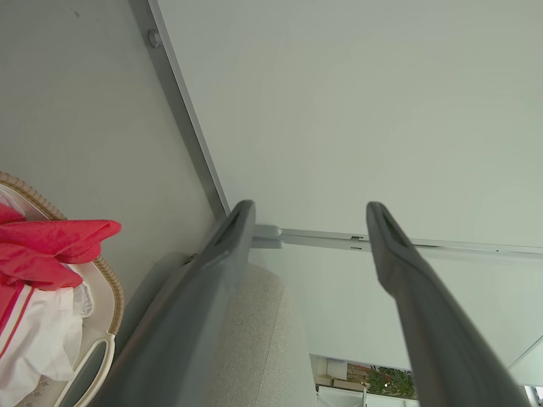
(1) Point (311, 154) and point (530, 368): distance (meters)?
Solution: 1.281 meters
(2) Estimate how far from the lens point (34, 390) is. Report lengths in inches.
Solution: 13.9 inches
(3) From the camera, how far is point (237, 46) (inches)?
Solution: 22.8 inches
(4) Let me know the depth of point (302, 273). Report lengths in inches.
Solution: 37.2 inches
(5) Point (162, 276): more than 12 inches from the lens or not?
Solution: yes
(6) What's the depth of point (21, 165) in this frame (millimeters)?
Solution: 438 millimeters
